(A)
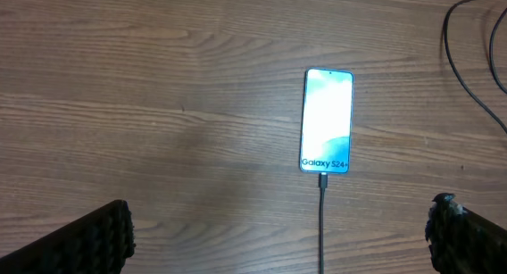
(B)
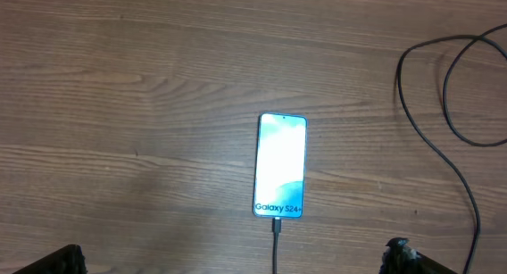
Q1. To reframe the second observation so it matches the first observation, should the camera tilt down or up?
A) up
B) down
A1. B) down

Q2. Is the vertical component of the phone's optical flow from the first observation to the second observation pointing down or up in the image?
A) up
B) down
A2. B) down

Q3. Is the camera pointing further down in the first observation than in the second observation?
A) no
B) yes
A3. B) yes

